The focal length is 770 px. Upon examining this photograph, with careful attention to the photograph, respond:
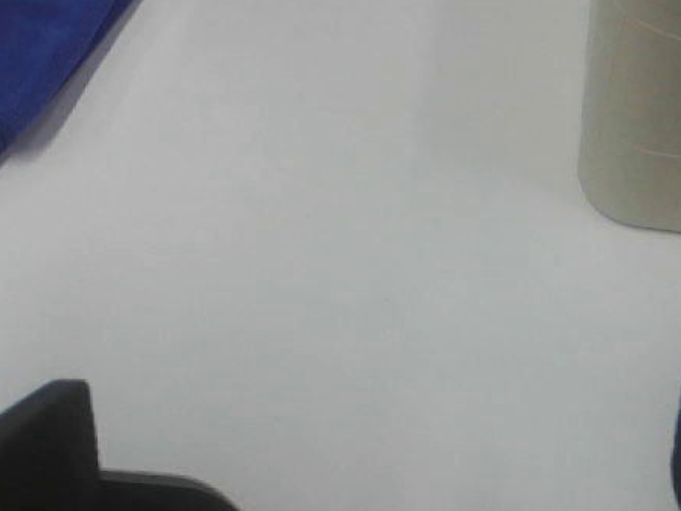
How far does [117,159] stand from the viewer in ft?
1.436

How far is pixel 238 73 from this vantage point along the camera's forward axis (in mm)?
463

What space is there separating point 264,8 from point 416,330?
0.245 metres

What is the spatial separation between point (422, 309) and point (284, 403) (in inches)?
3.04

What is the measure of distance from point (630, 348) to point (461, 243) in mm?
93

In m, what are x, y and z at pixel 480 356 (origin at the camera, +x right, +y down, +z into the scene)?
(0.064, 0.046, 0.352)

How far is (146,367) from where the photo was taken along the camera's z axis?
368 millimetres

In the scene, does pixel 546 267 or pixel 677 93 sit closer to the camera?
pixel 677 93

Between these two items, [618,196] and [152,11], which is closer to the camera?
[618,196]

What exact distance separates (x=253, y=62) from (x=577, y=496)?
0.985 ft

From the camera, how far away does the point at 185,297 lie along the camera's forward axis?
38.6 centimetres

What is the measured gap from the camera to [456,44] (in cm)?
45.9

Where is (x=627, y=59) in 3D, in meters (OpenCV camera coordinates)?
(0.101, -0.069, 0.267)

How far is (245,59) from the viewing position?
469 mm

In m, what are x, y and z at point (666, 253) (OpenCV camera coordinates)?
(0.157, -0.001, 0.369)

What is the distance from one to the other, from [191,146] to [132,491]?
188mm

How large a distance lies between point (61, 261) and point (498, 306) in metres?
0.221

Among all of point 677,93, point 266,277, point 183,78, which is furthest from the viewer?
point 183,78

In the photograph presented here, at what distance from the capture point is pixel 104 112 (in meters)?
0.457

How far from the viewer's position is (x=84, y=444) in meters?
0.118

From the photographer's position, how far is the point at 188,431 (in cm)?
35.0

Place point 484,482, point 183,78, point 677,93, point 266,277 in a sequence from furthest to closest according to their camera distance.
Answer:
point 183,78 > point 266,277 > point 484,482 > point 677,93

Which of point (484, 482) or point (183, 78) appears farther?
point (183, 78)
